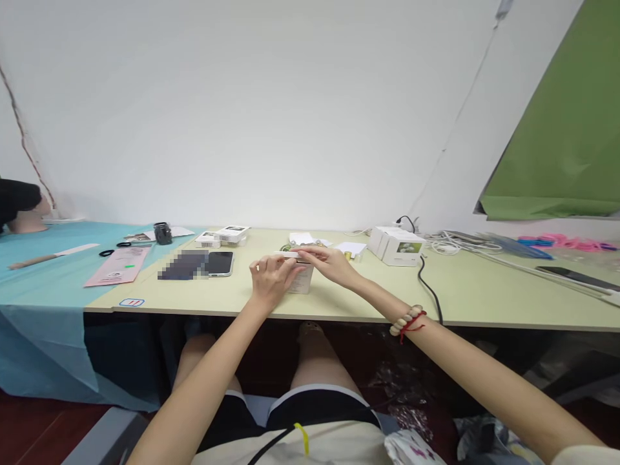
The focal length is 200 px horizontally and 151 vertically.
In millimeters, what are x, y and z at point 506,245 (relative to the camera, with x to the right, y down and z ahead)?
(689, 59, 898)

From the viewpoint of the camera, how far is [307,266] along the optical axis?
0.38 meters

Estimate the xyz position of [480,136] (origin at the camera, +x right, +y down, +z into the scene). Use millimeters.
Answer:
(583, -449, 839)

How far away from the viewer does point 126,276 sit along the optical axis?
38.2 centimetres

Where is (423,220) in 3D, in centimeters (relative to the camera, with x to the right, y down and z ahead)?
(46.9, -7.1, 97.9)

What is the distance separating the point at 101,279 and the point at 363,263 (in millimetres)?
649

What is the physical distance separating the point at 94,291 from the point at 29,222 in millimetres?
655

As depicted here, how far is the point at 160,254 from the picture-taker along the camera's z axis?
1.620ft

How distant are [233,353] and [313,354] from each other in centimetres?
38.7

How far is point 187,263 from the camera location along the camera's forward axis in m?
0.47

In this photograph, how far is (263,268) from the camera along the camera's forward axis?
0.34 metres

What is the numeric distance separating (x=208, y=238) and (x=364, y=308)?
1.582ft

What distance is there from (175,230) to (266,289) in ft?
1.90

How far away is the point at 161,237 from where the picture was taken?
56.8 centimetres

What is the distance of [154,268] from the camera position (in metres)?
0.42

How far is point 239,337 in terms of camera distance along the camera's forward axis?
28.7 cm

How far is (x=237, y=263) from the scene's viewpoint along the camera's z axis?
519mm
